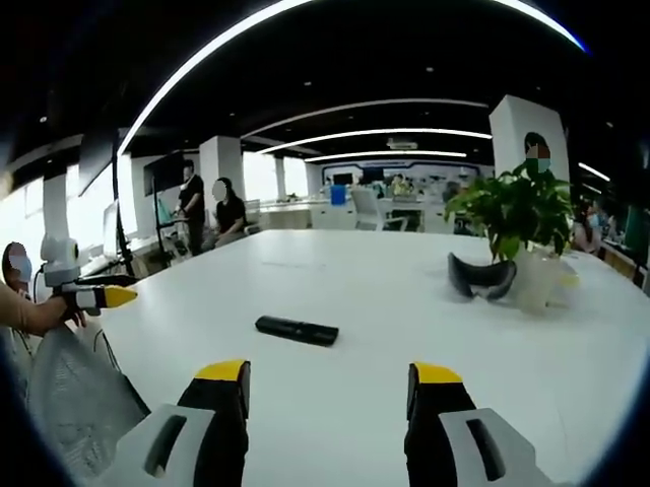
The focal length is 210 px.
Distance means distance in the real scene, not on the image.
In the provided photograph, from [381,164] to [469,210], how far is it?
5.210m

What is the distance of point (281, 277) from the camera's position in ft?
1.948

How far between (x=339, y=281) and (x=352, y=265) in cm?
12.3

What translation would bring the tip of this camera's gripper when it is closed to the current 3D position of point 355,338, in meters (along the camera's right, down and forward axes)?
(0.037, 0.070, 0.200)

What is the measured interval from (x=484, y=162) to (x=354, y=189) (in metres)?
4.624

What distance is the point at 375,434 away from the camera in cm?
16.4

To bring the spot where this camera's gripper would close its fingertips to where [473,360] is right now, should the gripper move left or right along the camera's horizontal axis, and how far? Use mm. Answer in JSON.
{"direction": "right", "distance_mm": 203}

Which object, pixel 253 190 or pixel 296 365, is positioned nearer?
pixel 296 365

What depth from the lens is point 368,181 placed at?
5.154 m

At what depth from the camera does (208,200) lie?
3705 mm

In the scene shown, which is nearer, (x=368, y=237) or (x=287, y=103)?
(x=368, y=237)

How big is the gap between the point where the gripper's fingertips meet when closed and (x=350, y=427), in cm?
13.4

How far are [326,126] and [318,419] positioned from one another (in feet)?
15.973

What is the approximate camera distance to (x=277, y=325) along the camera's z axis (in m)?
0.355

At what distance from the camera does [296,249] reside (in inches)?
34.67

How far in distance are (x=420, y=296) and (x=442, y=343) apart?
0.517 feet

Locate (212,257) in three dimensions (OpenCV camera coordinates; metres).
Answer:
(-0.500, -0.014, 0.860)

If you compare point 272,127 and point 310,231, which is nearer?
point 310,231

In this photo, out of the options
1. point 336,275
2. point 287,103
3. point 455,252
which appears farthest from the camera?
point 287,103

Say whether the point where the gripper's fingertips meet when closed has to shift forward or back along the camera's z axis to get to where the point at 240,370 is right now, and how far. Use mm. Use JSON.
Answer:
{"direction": "back", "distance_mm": 41}

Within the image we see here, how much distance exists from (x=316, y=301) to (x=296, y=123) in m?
4.321

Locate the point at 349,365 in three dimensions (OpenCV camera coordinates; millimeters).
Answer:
(33, 146, 271)

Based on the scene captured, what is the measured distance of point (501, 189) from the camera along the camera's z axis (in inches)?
13.40

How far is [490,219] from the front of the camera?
0.381m

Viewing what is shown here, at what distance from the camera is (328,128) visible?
4.090 metres

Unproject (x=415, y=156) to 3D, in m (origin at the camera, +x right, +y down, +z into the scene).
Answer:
(2.309, -2.660, 4.706)

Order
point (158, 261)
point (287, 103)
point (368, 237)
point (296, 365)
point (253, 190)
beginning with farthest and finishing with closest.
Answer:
point (253, 190)
point (287, 103)
point (158, 261)
point (368, 237)
point (296, 365)
